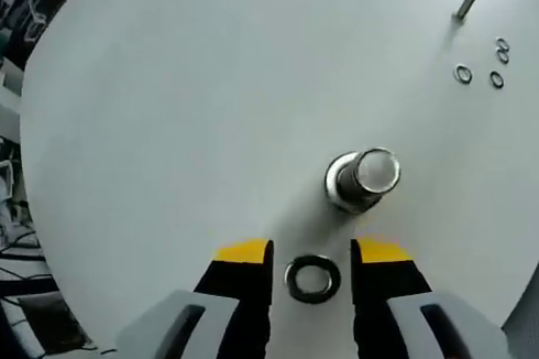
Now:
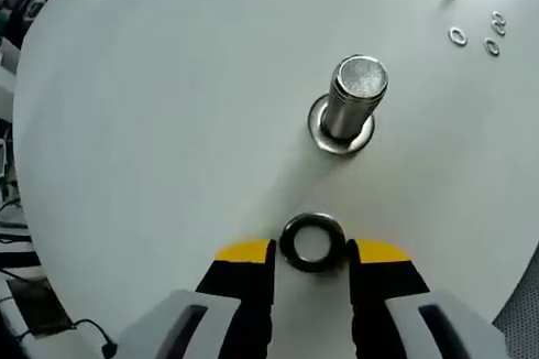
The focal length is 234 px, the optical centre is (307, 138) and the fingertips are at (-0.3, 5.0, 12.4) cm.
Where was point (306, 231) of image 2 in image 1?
[307, 270]
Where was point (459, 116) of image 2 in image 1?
[463, 156]
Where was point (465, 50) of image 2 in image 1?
[470, 86]
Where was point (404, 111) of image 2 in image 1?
[413, 148]
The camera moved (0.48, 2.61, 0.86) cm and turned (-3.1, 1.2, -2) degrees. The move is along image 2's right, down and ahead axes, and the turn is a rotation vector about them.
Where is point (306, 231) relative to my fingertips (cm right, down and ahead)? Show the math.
In image 1: (307, 270)
Lens distortion: too large to triangulate
Depth ≈ 12.8 cm
Right of the camera ≈ -0.1 cm
Down from the camera ≈ 5.4 cm
Offset = (right, down, depth) - fingertips = (-0.1, 5.4, 12.8) - (-0.3, 5.0, 12.4) = (0.2, 0.4, 0.4) cm
Between the fingers? yes
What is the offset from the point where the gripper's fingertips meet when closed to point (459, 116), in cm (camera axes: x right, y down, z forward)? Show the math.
In image 1: (463, 156)
Lens distortion: too large to triangulate
Depth ≈ 14.4 cm
Right of the camera ≈ 11.1 cm
Down from the camera ≈ -1.7 cm
Offset = (right, down, depth) - fingertips = (11.1, -1.7, 14.4) - (-0.3, 5.0, 12.4) = (11.4, -6.7, 2.0) cm
Between the fingers? no
